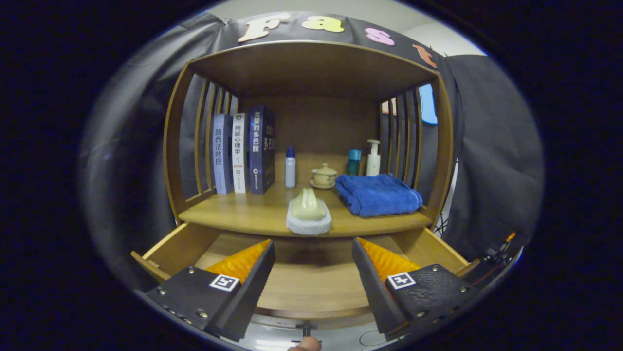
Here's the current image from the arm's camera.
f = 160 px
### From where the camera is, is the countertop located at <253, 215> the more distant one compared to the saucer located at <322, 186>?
No

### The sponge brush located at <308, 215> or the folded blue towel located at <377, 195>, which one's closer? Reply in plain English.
The sponge brush is the nearer one.

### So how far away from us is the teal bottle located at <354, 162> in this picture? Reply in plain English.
I'd say 490 millimetres.

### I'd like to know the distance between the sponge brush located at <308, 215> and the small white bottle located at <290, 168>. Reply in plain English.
Around 263 millimetres.

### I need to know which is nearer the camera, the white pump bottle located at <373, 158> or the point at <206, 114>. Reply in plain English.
Pretty sure it's the point at <206, 114>.

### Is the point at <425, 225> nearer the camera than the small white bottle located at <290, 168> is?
Yes

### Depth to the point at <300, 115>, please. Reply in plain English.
Its depth is about 522 millimetres.

